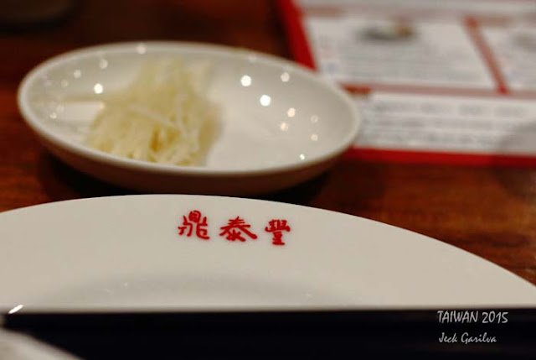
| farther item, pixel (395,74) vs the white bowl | pixel (395,74) |
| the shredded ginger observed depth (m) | 0.252 |
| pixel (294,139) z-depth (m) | 0.266 |
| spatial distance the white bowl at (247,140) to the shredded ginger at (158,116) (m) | 0.026 |
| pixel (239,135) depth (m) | 0.265 |
